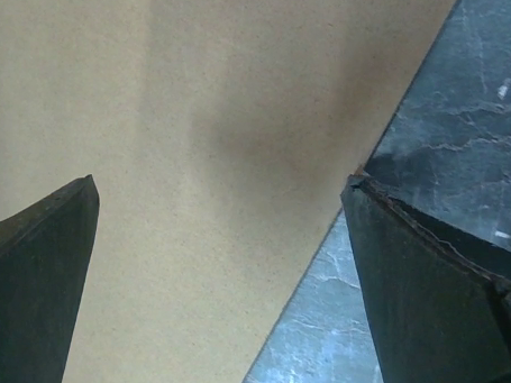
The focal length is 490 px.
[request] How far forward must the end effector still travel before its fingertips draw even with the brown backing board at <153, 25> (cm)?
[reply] The brown backing board at <153, 25>: 6.6 centimetres.
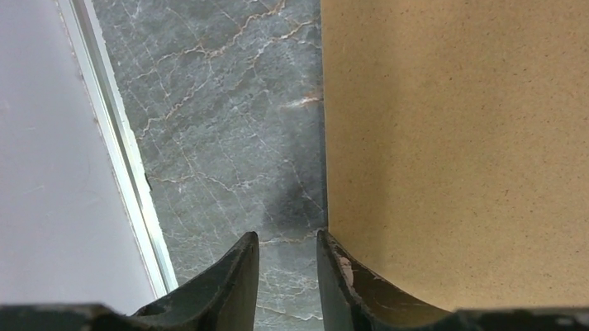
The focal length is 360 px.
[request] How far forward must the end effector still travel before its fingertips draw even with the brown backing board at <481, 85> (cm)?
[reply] The brown backing board at <481, 85>: 1.1 centimetres.
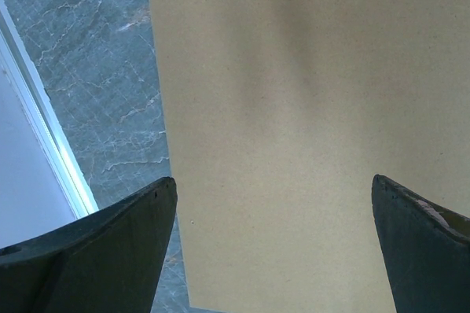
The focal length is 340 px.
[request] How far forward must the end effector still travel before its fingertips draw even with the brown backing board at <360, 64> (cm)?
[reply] The brown backing board at <360, 64>: 9.2 centimetres.
